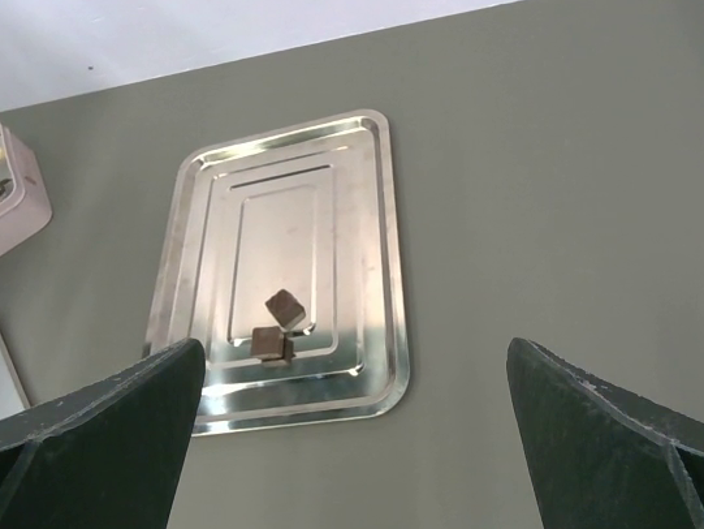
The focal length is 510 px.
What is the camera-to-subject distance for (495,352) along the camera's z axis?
0.406 meters

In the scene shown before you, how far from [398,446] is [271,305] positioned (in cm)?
17.2

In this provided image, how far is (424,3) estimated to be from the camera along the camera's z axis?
0.637 m

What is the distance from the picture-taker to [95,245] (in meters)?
0.607

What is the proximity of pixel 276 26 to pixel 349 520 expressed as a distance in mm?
597

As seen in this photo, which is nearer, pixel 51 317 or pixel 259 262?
pixel 259 262

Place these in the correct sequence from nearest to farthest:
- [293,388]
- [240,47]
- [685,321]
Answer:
[685,321] → [293,388] → [240,47]

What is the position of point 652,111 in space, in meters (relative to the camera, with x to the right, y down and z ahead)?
(0.290, -0.147, 0.483)

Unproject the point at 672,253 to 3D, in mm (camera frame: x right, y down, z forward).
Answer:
(262, -9, 406)

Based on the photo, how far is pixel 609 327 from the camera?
0.390 m

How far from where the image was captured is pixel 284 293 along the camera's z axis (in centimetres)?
47.6

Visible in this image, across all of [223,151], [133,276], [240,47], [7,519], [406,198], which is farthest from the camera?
[240,47]

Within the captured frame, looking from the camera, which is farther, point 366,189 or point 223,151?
point 223,151

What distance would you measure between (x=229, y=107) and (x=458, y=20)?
30.9 cm

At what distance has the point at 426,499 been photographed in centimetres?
36.5

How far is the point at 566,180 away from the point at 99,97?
26.54 inches

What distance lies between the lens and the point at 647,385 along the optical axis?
36.1cm

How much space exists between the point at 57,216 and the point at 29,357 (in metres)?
0.195

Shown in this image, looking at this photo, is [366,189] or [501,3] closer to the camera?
[366,189]

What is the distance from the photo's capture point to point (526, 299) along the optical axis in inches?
16.60

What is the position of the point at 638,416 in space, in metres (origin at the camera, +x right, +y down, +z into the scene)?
(0.050, 0.027, 0.086)

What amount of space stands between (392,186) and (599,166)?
0.643 ft

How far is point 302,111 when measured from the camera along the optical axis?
2.052 ft
